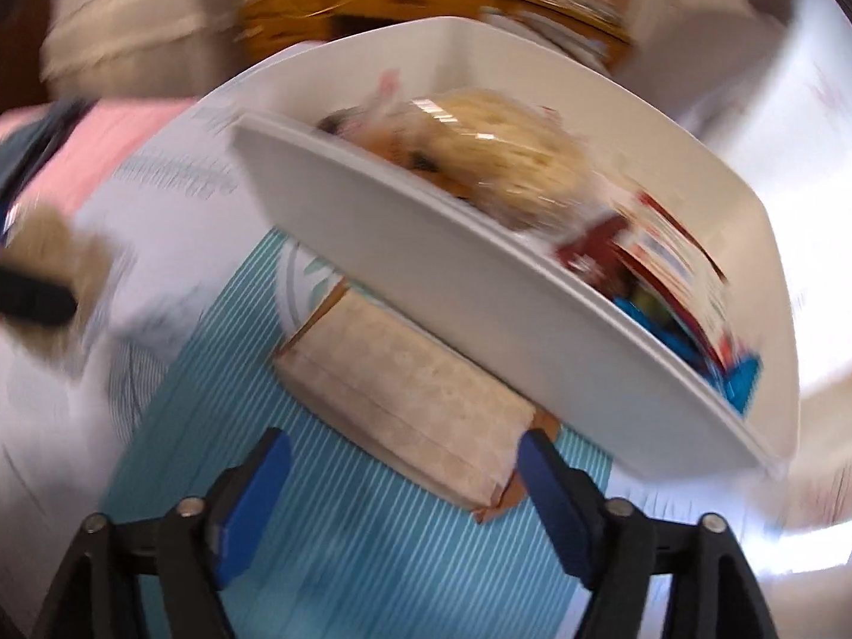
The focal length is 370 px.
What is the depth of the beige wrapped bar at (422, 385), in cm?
17.2
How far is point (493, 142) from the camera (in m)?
0.153
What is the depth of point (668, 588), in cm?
13.3
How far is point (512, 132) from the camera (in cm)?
15.5
